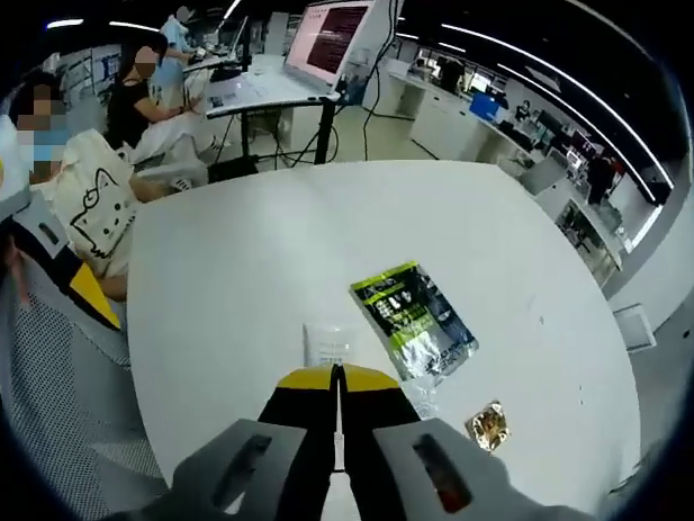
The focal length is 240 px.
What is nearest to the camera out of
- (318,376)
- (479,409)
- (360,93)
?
(318,376)

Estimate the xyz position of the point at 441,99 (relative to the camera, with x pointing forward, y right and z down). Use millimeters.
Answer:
(2034, 1055, -1769)

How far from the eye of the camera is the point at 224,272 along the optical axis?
26.7 centimetres

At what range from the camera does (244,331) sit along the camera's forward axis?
0.231m

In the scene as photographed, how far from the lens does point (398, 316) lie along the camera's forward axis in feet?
0.918

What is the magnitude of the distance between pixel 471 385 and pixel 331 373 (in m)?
0.238

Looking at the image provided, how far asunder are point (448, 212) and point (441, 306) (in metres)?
0.239

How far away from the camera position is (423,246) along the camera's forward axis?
1.220 ft

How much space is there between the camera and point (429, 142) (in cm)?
240.2

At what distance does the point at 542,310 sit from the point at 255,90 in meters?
0.737

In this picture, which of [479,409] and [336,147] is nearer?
[479,409]

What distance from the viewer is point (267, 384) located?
20.3cm

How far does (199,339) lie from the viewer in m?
0.210

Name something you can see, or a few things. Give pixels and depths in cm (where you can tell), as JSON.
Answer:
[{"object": "gold packet", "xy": [487, 424], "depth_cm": 20.6}, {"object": "green sachet", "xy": [411, 321], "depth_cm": 27.8}, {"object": "mesh chair", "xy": [52, 382]}, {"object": "monitor", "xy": [339, 34]}, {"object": "small white sachet", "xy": [329, 343], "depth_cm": 24.5}, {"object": "cat-print tote bag", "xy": [98, 203]}]

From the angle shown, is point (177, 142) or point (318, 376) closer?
point (318, 376)

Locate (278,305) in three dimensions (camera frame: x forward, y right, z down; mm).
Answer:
(259, -78, 51)

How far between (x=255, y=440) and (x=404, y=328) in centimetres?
24.3

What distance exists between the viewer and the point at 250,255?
291 mm
